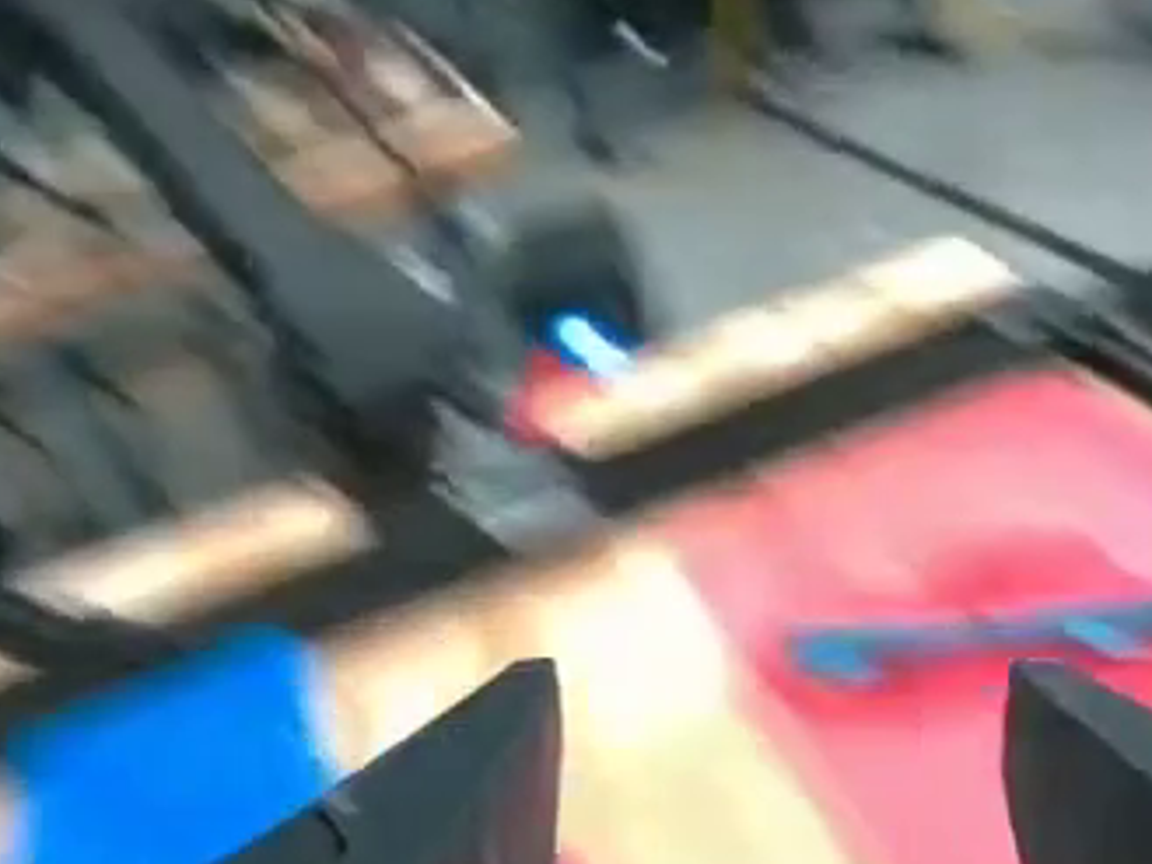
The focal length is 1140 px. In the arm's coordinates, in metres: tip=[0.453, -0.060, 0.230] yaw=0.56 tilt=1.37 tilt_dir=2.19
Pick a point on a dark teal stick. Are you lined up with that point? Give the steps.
Dark teal stick: pixel (1003, 634)
Where the gripper would land if lowered vertically: below the image
Error right in the image ≈ 0.053 m
Error up in the image ≈ 0.279 m
Image right, in the arm's axes = (cos(yaw), sin(yaw)) = (cos(0.56), sin(0.56)) = (0.847, 0.531)
Image up, in the arm's axes = (-sin(yaw), cos(yaw)) = (-0.531, 0.847)
Move = error right * image right + error up * image up = 0.053 * (0.847, 0.531) + 0.279 * (-0.531, 0.847) = (-0.103, 0.264) m
Goal = tip + move = (0.453, -0.060) + (-0.103, 0.264) = (0.350, 0.204) m
Length of the move = sqrt((-0.103)^2 + 0.264^2) = 0.283 m
Lined up (within 0.02 m)? 0.283 >= 0.02, so no
